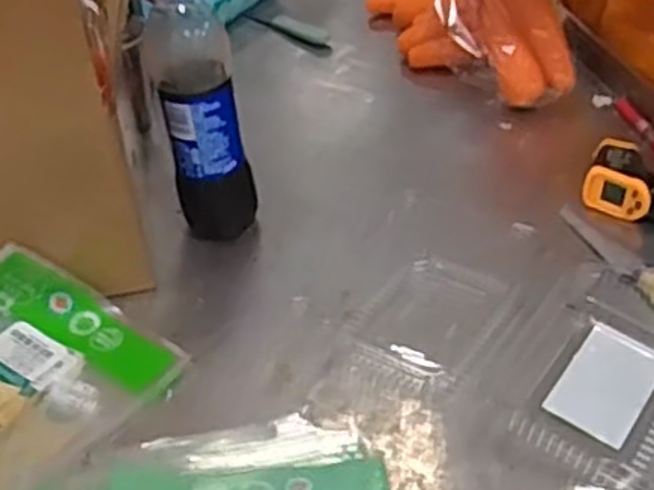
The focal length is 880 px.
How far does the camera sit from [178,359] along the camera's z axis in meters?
0.681

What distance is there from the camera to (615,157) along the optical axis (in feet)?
2.593

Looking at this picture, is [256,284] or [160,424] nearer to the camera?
[160,424]

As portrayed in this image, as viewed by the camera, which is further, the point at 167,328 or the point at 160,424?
the point at 167,328

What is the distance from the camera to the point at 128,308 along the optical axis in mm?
729

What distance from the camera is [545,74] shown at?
2.989ft

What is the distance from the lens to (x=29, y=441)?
625 millimetres

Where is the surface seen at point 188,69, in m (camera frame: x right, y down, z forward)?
(-0.109, -0.138, 0.711)

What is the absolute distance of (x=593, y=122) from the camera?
94.0cm

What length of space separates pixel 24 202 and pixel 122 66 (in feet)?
0.650

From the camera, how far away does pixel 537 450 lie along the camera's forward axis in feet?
1.927

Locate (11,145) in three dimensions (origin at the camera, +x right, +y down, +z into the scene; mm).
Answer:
(-269, -84, 770)

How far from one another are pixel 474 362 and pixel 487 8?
1.400ft

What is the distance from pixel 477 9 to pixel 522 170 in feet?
0.575

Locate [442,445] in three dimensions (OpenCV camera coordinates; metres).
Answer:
(0.081, 0.140, 0.601)

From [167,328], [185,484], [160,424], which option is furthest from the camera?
[167,328]

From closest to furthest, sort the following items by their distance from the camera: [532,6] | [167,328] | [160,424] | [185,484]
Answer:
[185,484], [160,424], [167,328], [532,6]

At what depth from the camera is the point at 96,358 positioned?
69.4cm

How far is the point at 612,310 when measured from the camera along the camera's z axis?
0.689m

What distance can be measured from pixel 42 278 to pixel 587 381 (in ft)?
1.420

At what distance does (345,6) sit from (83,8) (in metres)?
0.501

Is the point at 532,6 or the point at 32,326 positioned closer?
the point at 32,326

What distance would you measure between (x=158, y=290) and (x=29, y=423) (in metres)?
0.161
